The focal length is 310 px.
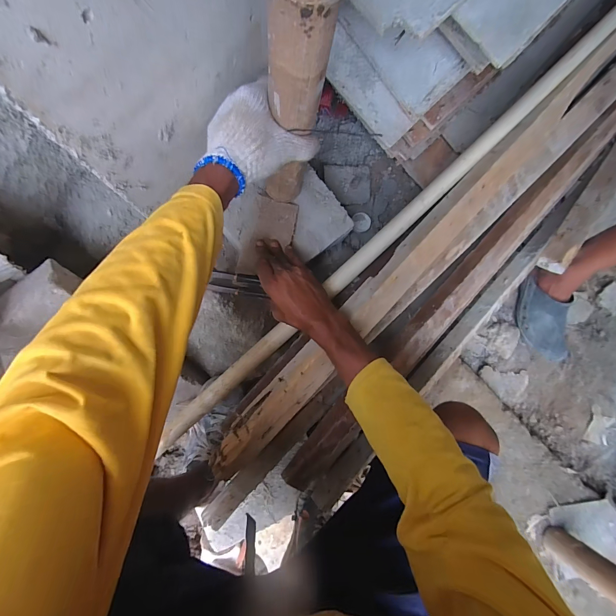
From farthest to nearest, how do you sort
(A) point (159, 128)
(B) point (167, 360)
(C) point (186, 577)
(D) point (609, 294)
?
(D) point (609, 294) → (C) point (186, 577) → (A) point (159, 128) → (B) point (167, 360)

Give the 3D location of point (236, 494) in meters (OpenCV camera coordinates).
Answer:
(-0.136, 0.357, 0.596)

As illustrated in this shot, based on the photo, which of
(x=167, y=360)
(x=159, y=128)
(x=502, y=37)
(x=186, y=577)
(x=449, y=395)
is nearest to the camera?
(x=167, y=360)

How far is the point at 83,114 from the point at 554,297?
0.940 m

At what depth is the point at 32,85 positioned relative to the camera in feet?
0.686

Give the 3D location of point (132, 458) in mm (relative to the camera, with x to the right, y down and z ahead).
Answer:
(-121, 104, 215)

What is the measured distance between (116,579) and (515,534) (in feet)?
1.078

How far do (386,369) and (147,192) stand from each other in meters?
0.375

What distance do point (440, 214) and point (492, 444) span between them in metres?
0.386

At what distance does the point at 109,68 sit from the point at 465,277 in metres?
0.612

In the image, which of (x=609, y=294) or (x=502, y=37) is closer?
(x=502, y=37)

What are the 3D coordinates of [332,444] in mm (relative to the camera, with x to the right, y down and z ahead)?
(44, 241, 551)

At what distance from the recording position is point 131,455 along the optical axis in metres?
0.215

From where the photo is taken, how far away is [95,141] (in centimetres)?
28.1

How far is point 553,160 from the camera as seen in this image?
66.8 centimetres

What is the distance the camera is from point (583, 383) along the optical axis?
0.845 m

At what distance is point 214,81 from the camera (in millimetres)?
348

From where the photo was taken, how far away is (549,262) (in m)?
0.662

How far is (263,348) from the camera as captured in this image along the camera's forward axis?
533 millimetres

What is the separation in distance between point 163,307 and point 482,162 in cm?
60.8

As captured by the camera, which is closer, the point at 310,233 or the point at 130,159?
the point at 130,159

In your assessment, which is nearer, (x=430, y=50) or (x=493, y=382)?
(x=430, y=50)

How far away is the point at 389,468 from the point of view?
0.370 m
